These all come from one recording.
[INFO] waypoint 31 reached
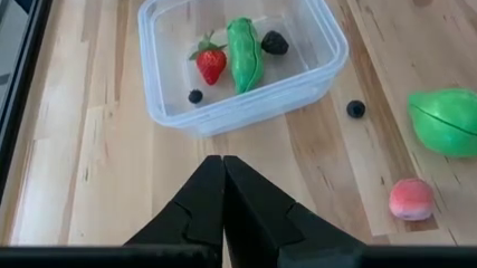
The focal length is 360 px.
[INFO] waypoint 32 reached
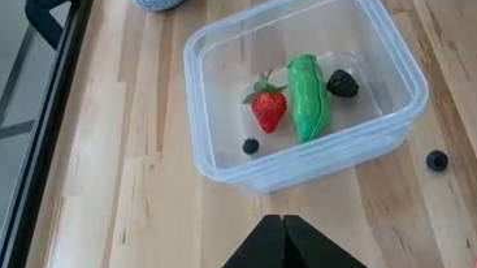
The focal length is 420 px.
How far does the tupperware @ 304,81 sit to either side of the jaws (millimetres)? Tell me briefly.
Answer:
Just about 35 millimeters to the right.
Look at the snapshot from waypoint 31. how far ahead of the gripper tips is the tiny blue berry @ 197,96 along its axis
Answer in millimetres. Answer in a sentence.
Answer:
That'd be 255 millimeters.
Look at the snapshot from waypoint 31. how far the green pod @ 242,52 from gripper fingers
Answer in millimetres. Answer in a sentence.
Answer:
The fingertips are 256 millimeters from the green pod @ 242,52.
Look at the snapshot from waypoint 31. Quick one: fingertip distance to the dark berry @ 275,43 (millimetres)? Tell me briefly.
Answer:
274 millimeters.
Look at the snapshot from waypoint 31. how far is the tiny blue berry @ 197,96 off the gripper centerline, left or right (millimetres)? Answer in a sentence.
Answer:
It comes to 9 millimeters to the left.
